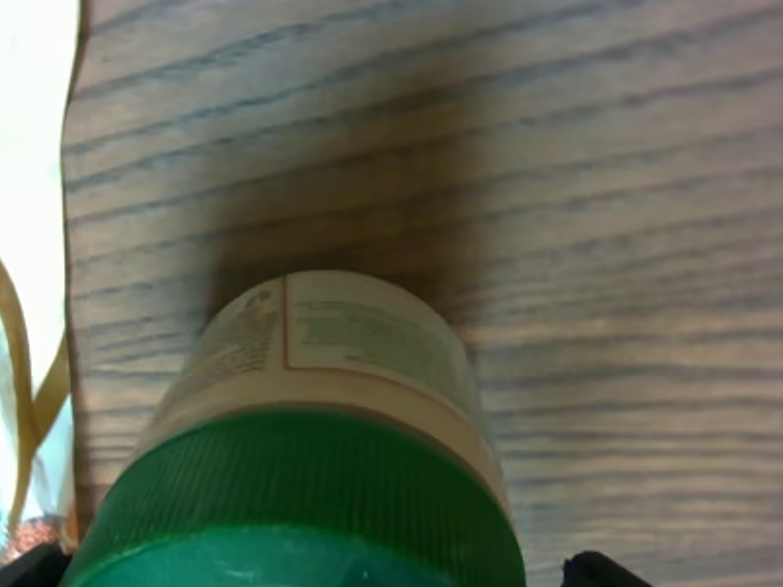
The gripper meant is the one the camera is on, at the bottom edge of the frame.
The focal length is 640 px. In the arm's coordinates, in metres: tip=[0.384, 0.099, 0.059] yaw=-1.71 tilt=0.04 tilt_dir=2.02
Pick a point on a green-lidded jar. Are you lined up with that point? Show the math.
Green-lidded jar: pixel (294, 576)
Where the gripper would land: (346, 377)
Gap right in the image ~ -0.003 m
Gap up in the image ~ 0.022 m (measured parallel to the ground, though from here the point appears below the landing spot)
Image right, in the arm's axes = (cos(yaw), sin(yaw)) = (cos(-1.71), sin(-1.71)) = (-0.139, -0.990)
Image up, in the arm's axes = (-sin(yaw), cos(yaw)) = (0.990, -0.139)
Move = gap right * image right + gap up * image up = -0.003 * (-0.139, -0.990) + 0.022 * (0.990, -0.139) = (0.022, 0.000) m
Target = tip + move = (0.384, 0.099) + (0.022, 0.000) = (0.406, 0.099) m
Distance to move = sqrt(0.022**2 + 0.000**2) = 0.022 m
Lined up (within 0.02 m)? 0.022 >= 0.02, so no
